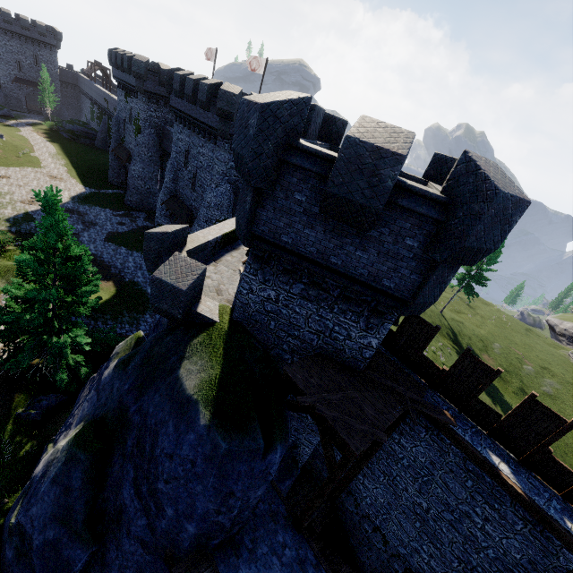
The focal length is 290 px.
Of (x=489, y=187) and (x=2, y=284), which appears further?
(x=2, y=284)

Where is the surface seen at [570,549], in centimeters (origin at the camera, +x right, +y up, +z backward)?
(698, -646, -704)

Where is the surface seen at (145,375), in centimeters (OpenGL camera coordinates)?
(-518, -327, -1053)

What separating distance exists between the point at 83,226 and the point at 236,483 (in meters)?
33.8

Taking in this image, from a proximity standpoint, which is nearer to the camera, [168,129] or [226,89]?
[226,89]

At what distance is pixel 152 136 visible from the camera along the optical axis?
36.8 m

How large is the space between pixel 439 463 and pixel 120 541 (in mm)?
10546

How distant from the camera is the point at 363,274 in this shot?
767 centimetres

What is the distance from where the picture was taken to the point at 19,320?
1275 centimetres

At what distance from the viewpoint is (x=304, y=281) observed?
349 inches

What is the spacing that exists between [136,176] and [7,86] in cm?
5276

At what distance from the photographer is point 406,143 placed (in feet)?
20.3

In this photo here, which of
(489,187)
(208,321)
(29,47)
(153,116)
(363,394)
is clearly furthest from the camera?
(29,47)

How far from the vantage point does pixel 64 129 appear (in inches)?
2270

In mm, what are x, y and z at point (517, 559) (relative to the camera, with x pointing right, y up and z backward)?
(6475, -7627, -8016)

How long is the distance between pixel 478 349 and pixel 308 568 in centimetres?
4327

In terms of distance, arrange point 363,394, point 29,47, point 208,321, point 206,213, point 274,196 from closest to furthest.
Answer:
1. point 274,196
2. point 363,394
3. point 208,321
4. point 206,213
5. point 29,47

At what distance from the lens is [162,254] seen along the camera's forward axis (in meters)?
12.1

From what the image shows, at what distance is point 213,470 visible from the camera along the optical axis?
800 centimetres

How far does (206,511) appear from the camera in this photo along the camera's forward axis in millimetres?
8242

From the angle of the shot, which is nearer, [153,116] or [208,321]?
[208,321]

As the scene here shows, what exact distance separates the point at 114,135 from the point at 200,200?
26.5 meters

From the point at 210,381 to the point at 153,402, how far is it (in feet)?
8.51
